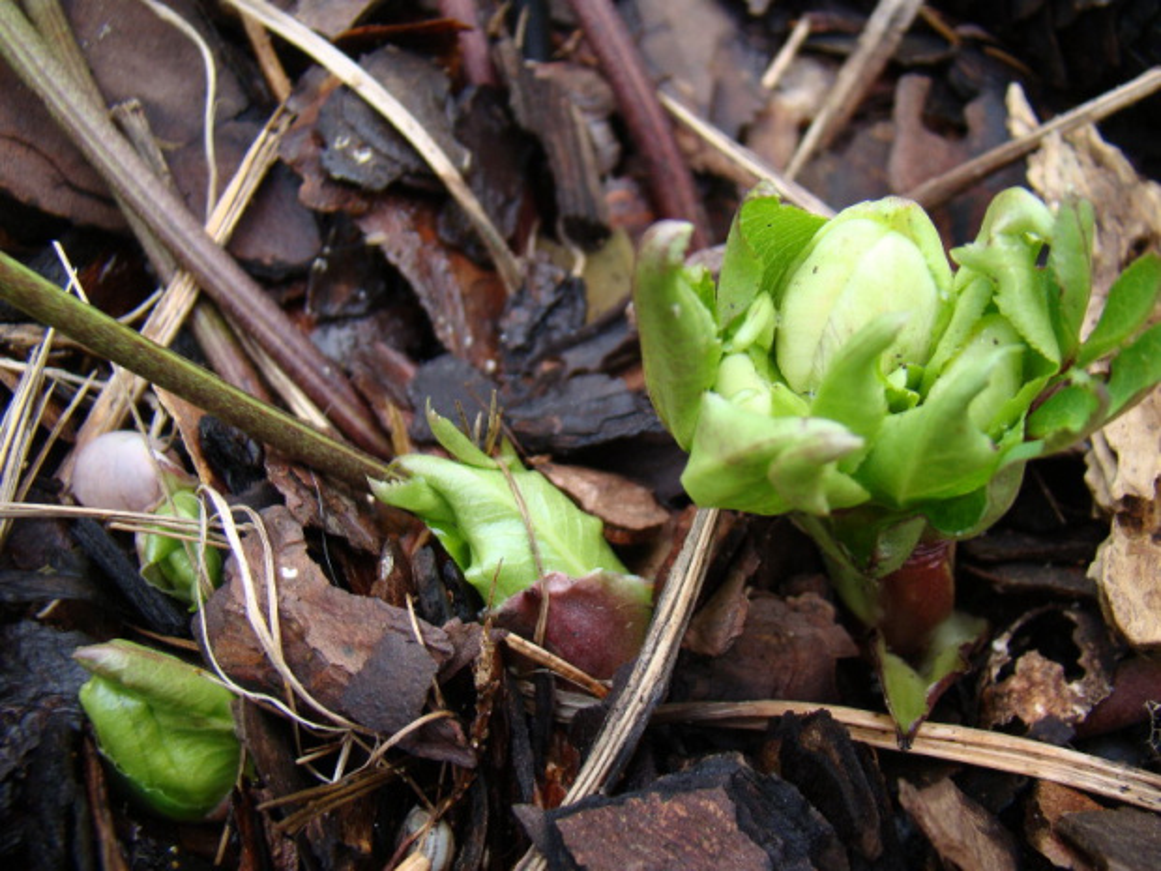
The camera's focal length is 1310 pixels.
Operator: Judging by the image, how wide do you think the small round white object seen at (120, 472) is (cm)?
Robot: The small round white object seen at (120, 472): about 1.3 cm.
Operator: What is the length of the green sprout near soil seen at (525, 549) at its widest or tallest, whichever is longer (cm)?
Robot: 3.7 cm end to end.
Operator: depth of the green leaf seen at (499, 523)
Give it in cm.
Robot: Estimated at 16.1 cm.
Operator: Give an estimate of the distance between the green sprout near soil seen at (525, 549) and the green leaf seen at (499, 523). Give it in cm.
Robot: I'd say 0.5 cm.
